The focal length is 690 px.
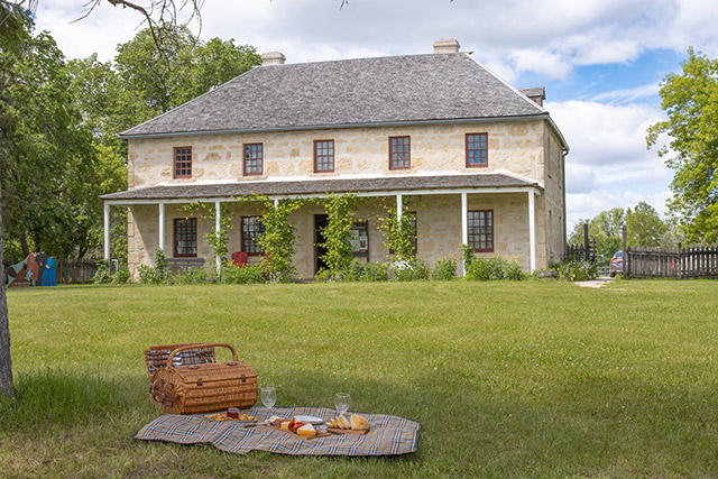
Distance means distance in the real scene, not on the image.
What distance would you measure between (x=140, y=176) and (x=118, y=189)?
28.7 feet

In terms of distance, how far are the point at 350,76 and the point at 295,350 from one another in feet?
64.4

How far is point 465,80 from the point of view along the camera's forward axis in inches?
999

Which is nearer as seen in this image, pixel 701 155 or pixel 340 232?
pixel 340 232

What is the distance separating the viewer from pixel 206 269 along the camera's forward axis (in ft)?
80.6

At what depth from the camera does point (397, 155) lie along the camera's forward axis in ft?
79.4

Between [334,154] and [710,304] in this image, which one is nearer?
[710,304]

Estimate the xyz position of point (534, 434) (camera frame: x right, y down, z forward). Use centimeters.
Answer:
(134, 149, 529)

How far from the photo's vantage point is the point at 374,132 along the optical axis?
79.3ft

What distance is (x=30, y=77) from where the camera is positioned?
25719 mm

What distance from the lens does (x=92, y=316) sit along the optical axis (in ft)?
40.4

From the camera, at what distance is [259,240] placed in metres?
24.6

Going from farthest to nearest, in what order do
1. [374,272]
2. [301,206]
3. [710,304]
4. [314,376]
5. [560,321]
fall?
[301,206] > [374,272] > [710,304] > [560,321] > [314,376]

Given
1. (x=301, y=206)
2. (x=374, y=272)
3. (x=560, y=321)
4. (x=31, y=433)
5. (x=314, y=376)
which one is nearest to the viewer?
(x=31, y=433)

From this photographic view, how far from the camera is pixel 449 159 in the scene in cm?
2377

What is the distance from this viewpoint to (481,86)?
81.4 ft

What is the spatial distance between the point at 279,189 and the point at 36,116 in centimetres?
1056

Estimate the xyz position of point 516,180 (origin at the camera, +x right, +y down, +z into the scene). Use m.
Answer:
(4.99, -1.88, 21.91)

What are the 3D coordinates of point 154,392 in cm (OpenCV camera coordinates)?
(-171, 127, 578)

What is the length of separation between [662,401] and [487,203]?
17439mm

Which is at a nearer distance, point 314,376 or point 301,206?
point 314,376

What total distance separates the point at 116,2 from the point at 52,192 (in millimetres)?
26526

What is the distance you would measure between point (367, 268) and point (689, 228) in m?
16.2
